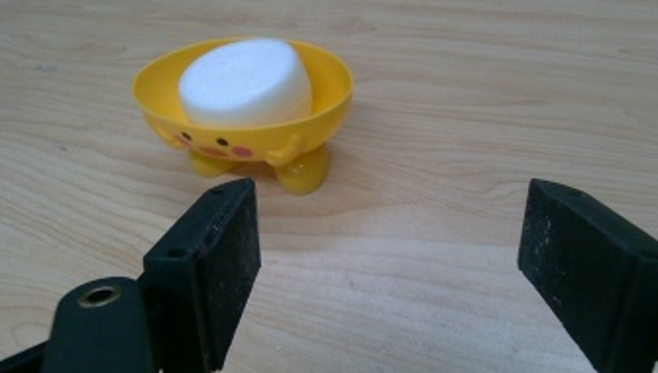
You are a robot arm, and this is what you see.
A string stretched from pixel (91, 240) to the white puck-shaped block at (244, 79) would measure 13.0 cm.
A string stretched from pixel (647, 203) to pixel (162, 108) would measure 25.5 cm.
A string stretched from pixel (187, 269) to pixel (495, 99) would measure 24.2 cm.
